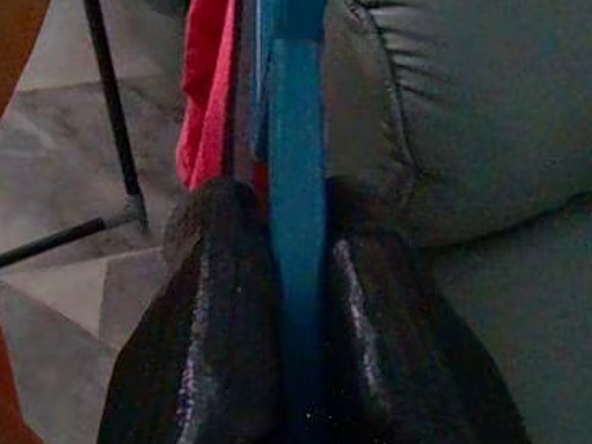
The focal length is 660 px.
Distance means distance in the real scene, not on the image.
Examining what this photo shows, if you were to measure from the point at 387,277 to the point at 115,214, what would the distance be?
33.33 inches

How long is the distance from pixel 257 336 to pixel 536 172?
0.37 m

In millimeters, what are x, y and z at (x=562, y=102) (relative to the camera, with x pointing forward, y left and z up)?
(390, -153, 70)

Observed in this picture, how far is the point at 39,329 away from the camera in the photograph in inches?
30.21

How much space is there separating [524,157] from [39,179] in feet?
2.25

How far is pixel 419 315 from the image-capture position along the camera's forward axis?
0.07 m

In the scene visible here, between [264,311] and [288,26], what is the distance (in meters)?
0.04

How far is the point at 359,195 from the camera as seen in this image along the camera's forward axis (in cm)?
8.0

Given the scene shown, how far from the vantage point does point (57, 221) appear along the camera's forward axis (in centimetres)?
85.5

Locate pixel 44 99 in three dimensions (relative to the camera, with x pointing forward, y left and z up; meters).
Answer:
(0.934, 0.377, 0.182)

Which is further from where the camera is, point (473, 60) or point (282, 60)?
point (473, 60)

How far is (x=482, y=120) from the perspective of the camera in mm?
379

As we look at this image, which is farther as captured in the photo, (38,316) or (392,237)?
(38,316)

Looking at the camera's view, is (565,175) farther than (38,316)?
No

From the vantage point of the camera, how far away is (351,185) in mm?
82

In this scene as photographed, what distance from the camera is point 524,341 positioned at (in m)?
0.41

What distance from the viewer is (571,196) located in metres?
0.43

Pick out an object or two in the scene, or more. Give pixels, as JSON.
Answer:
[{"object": "blue hanger", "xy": [296, 55]}]
